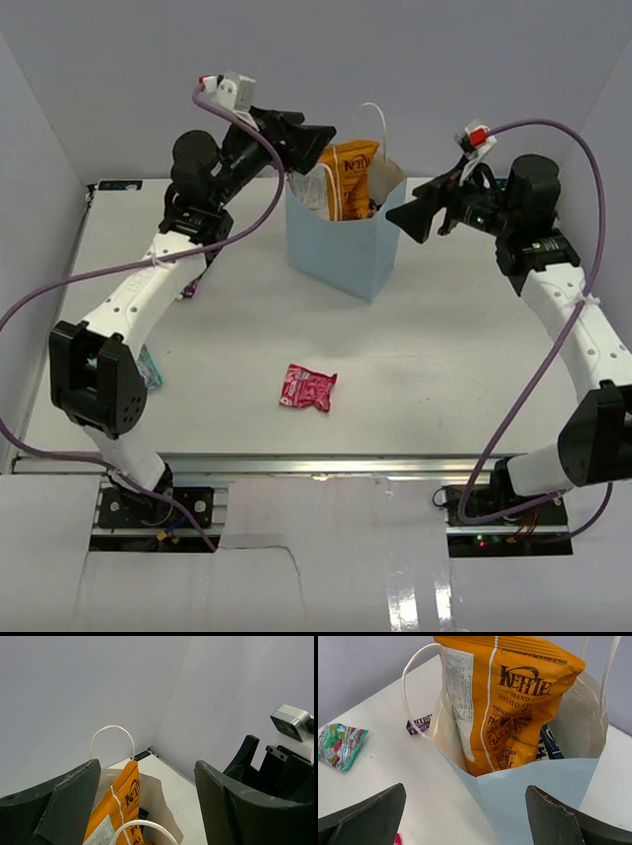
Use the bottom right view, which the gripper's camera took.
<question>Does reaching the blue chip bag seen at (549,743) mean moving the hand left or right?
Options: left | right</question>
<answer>right</answer>
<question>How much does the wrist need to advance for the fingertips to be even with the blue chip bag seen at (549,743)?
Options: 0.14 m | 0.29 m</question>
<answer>0.14 m</answer>
